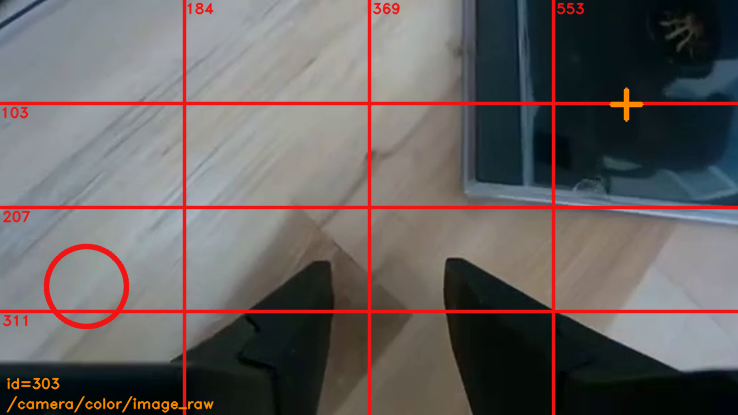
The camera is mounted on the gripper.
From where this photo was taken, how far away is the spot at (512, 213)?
0.124 meters
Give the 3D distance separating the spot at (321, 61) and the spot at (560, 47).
0.071 meters
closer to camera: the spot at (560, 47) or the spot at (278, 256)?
The spot at (278, 256)
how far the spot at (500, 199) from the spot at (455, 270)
0.034 meters
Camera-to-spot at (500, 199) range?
0.124 meters
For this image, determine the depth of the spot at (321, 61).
0.120 meters
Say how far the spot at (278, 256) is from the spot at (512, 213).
0.064 meters
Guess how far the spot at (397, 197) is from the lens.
0.117 meters
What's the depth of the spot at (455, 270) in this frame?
0.099 meters
